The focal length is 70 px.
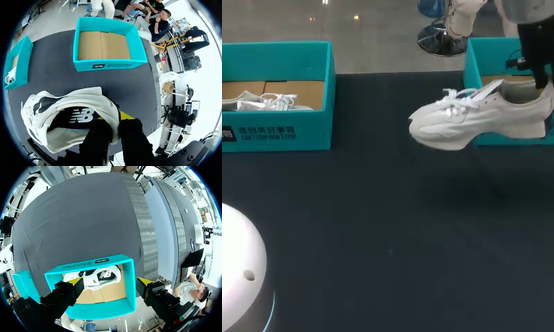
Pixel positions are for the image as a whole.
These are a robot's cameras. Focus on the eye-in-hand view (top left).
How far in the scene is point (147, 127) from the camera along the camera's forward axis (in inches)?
21.19

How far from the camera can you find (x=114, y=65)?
36.3cm

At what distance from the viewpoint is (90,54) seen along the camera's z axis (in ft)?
1.24

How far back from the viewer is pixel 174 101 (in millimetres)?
2211

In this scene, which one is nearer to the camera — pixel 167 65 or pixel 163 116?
pixel 163 116

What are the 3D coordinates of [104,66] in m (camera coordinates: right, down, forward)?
(-0.061, -0.092, 0.341)

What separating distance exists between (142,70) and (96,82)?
35.9 centimetres

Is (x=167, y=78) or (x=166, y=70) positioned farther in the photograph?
(x=166, y=70)

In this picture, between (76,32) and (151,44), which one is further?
(151,44)

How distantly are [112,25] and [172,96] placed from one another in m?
3.05

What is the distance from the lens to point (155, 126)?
592 millimetres

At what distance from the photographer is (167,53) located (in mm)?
2153

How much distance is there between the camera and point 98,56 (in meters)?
0.40

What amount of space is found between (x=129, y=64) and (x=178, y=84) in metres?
2.77

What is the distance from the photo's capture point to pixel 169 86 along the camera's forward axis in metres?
1.72

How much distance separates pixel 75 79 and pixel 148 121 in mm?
644

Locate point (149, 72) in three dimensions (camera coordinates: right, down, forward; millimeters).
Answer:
(284, -109, 572)
